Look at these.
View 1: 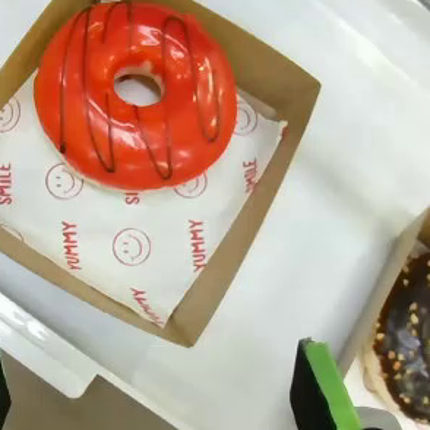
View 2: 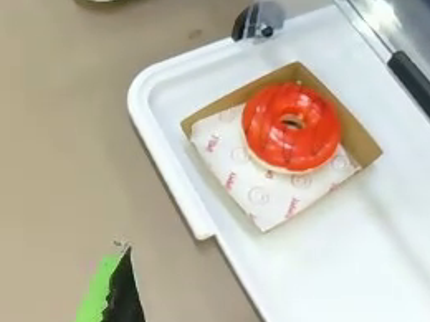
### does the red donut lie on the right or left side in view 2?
right

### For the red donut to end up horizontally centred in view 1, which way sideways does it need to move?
right

